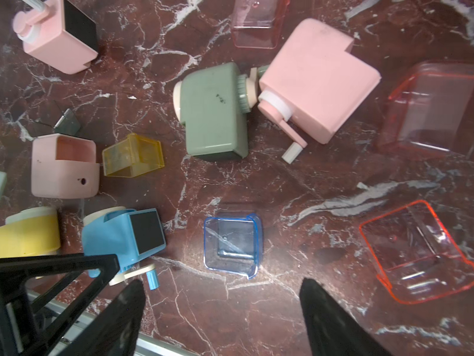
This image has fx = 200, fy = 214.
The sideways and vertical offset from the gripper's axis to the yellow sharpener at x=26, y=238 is 27.8 centimeters to the left and 11.2 centimeters down.
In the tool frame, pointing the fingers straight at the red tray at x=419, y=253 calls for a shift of 17.1 centimeters to the right and 4.7 centimeters down.
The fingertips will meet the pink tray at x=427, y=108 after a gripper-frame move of 14.1 centimeters to the right, 6.5 centimeters up and 8.1 centimeters forward.
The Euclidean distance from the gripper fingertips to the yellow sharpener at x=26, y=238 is 33.5 centimeters.
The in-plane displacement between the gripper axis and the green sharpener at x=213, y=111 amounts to 0.9 centimeters to the left and 5.5 centimeters up.
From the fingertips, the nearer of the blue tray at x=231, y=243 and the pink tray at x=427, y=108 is the blue tray.
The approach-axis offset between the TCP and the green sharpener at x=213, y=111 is 12.4 centimeters.
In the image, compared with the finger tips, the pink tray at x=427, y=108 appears higher.
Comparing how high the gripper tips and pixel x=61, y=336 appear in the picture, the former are higher.
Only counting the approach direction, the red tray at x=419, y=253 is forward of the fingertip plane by 6.6 centimeters.
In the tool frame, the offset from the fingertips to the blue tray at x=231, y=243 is 1.0 centimeters to the right, 8.0 centimeters down and 11.0 centimeters forward.
